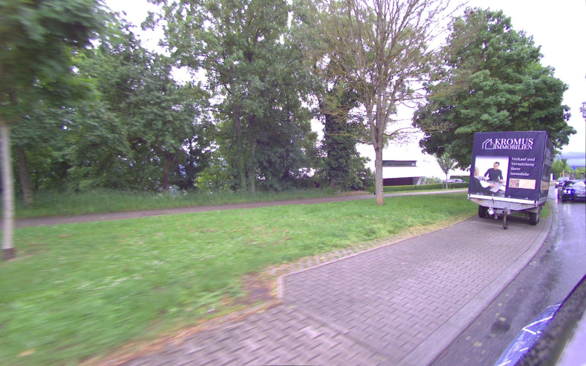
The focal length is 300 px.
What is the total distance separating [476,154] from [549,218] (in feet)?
15.1

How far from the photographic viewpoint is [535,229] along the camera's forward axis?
889 cm

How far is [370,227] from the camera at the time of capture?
7620 mm

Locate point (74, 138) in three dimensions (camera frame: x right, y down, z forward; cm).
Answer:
(-956, -176, 1350)

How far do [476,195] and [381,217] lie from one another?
11.4 feet

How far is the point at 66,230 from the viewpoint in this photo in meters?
7.34

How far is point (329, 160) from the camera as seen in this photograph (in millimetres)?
23895

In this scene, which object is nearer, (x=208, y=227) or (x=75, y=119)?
(x=208, y=227)

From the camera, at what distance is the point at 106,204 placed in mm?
12747

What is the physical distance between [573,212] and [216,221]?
1595cm

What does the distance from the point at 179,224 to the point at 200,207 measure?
20.6 ft

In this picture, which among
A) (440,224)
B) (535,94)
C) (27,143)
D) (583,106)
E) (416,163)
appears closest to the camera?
(440,224)

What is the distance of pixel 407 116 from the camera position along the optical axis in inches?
528

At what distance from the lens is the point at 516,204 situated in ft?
30.2

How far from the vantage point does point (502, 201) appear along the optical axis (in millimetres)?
9455

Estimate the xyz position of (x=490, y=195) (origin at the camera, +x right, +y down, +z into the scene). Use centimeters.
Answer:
(643, 50, 967)

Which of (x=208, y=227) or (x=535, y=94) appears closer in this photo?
(x=208, y=227)

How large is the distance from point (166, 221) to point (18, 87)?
498 centimetres

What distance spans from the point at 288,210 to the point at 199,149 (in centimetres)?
1917

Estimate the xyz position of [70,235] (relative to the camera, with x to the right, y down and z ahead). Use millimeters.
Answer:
(-4947, 1215, 6867)

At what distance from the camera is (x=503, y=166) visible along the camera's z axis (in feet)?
31.0

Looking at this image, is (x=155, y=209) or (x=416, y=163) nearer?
(x=155, y=209)

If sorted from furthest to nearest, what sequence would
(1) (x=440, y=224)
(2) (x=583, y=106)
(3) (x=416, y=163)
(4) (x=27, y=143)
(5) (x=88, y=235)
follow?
1. (3) (x=416, y=163)
2. (2) (x=583, y=106)
3. (4) (x=27, y=143)
4. (1) (x=440, y=224)
5. (5) (x=88, y=235)
